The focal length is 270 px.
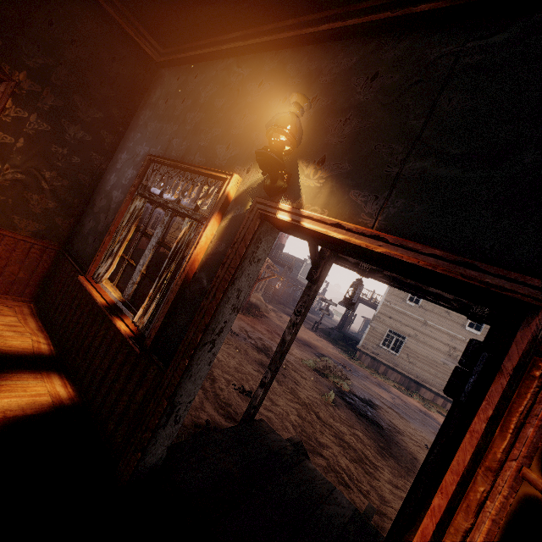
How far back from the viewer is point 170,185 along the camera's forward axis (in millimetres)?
2740

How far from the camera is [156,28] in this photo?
340 centimetres

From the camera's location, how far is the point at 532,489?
39.0 inches

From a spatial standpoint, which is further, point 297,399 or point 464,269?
point 297,399

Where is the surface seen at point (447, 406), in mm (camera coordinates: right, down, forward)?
(11901, 9161, 18266)

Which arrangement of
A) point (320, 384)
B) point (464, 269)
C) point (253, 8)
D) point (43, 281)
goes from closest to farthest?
point (464, 269), point (253, 8), point (43, 281), point (320, 384)

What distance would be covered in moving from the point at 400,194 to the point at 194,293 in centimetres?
164

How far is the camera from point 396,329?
2031 cm

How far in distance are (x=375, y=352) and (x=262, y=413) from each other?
55.3ft

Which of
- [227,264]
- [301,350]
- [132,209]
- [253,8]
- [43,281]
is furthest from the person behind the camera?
[301,350]

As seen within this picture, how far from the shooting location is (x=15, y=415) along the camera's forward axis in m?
2.04

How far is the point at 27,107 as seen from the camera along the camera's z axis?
3.09 m

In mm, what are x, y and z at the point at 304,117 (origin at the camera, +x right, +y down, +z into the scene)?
(261, -1199, 2113)

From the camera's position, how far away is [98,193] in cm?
379

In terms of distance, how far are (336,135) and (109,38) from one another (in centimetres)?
349

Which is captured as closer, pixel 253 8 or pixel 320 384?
pixel 253 8

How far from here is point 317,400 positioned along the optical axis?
841cm

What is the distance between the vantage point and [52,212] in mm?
3605

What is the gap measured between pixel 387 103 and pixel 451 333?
21.6 m

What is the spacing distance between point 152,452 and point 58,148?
368cm

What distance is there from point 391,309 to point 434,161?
836 inches

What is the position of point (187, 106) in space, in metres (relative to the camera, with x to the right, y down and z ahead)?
(-0.97, -1.91, 3.14)

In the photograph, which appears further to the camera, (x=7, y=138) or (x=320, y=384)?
(x=320, y=384)
